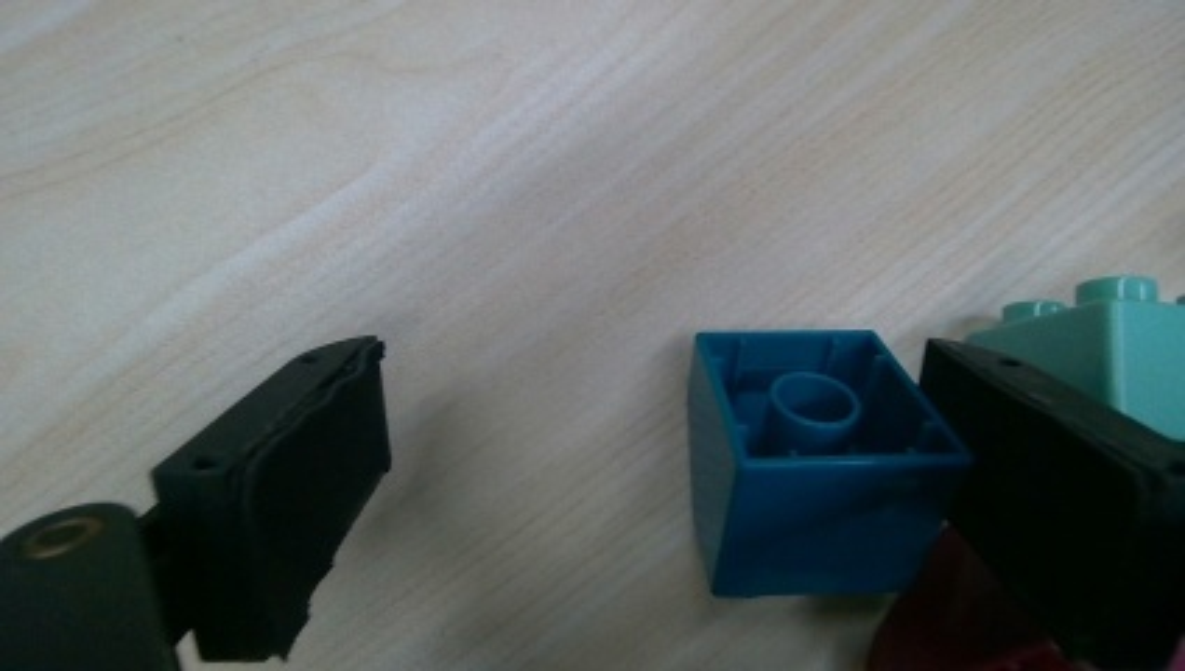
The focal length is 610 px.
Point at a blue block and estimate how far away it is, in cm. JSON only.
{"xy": [809, 465], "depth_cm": 7.1}
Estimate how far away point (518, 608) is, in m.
0.104
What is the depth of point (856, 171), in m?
0.119
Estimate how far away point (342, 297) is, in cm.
11.2
